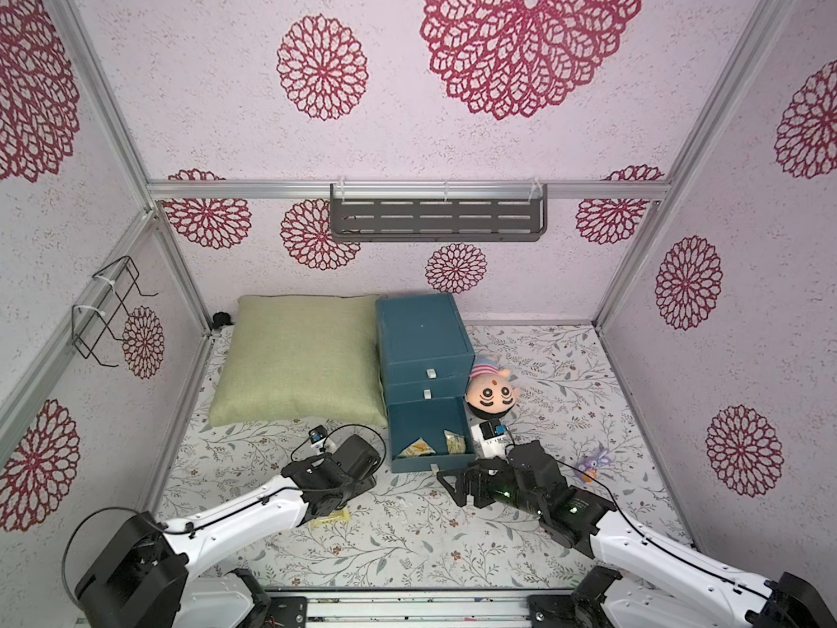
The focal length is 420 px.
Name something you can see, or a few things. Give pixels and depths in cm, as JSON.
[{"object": "round-faced plush doll", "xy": [490, 394], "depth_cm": 97.4}, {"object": "green cushion pillow", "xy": [324, 364], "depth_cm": 97.5}, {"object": "teal drawer cabinet", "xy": [426, 347], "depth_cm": 89.2}]
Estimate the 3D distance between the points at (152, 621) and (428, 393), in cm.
65.2
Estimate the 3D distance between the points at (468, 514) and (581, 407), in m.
0.420
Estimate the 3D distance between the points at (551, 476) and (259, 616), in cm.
50.2
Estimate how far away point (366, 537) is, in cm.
85.4
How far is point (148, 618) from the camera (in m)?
0.414
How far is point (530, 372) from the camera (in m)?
1.129
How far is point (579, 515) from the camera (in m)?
0.596
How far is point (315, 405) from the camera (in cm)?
95.1
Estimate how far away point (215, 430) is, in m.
1.013
